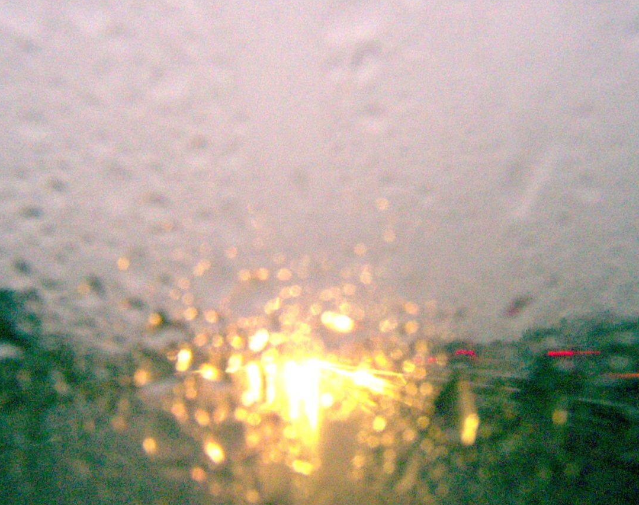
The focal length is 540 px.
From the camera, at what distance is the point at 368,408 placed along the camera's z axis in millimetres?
16077

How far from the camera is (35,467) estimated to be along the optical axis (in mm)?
7970

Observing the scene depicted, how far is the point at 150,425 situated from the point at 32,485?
21.5ft

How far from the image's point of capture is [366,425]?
1231 centimetres

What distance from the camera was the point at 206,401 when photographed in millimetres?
20499

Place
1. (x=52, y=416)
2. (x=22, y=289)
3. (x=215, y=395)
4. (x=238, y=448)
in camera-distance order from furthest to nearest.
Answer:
(x=215, y=395)
(x=22, y=289)
(x=52, y=416)
(x=238, y=448)

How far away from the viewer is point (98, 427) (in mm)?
13010

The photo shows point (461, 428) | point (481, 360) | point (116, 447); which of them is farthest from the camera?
point (481, 360)

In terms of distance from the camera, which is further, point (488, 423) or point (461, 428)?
point (461, 428)

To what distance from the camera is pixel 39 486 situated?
6.75 meters

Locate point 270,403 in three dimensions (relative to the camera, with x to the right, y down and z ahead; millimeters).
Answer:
(-349, 1032, 3558)

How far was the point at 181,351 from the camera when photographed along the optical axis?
243 ft

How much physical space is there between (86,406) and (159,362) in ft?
129

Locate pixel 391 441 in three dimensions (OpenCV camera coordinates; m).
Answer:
(1.27, 3.41, 9.35)

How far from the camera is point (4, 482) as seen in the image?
692 centimetres

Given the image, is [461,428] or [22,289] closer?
[461,428]

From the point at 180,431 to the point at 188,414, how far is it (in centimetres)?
358

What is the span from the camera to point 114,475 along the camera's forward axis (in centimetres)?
728

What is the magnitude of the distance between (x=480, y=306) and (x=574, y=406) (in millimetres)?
49737

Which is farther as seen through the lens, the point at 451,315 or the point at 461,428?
the point at 451,315

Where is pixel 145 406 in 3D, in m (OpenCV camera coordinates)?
(-6.37, 5.55, 18.58)

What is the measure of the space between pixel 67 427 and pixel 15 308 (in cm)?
969

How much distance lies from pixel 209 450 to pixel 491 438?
5.00 meters
